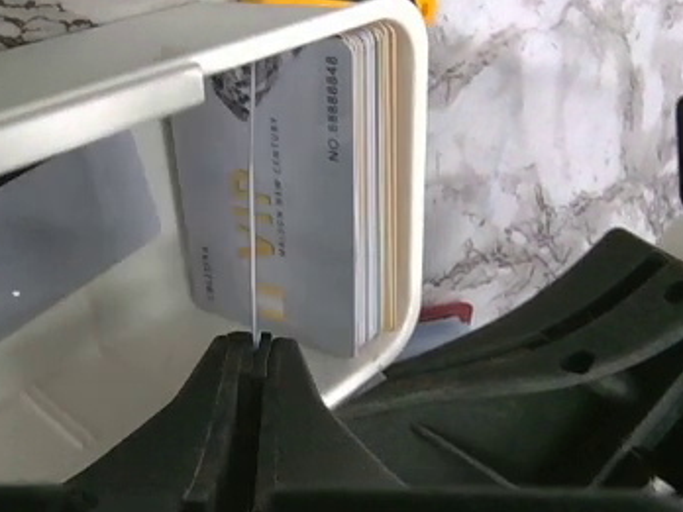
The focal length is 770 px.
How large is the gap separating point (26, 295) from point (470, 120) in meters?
0.201

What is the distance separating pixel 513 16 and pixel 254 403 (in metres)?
0.262

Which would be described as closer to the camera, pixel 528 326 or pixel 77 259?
pixel 77 259

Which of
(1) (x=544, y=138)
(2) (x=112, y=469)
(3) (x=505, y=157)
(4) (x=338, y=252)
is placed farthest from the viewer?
(1) (x=544, y=138)

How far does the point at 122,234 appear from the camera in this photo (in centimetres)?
20.7

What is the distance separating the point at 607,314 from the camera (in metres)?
0.212

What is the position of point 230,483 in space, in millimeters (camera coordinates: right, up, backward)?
(-12, -24, -81)

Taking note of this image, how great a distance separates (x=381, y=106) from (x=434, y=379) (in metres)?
0.074

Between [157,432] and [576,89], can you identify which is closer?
[157,432]

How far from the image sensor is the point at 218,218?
0.209 meters

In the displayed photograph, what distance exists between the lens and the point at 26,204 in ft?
0.597

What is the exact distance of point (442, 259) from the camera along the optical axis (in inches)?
13.52

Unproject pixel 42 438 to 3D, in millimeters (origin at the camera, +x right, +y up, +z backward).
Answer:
(-73, -44, -182)

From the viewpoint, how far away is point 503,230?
38.0 cm

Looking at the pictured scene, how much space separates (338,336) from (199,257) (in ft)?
0.155

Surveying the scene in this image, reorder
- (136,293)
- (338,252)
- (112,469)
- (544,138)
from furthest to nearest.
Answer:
(544,138), (136,293), (338,252), (112,469)

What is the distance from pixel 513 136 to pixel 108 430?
241 mm

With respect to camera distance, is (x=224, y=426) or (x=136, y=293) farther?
(x=136, y=293)

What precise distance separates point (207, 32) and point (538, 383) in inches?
4.65

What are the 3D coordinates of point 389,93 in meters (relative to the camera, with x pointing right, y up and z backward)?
(0.011, 0.037, -0.178)

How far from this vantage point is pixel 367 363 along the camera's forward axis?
0.207 meters

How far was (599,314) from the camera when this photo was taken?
219 millimetres

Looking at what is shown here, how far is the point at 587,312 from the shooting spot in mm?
219
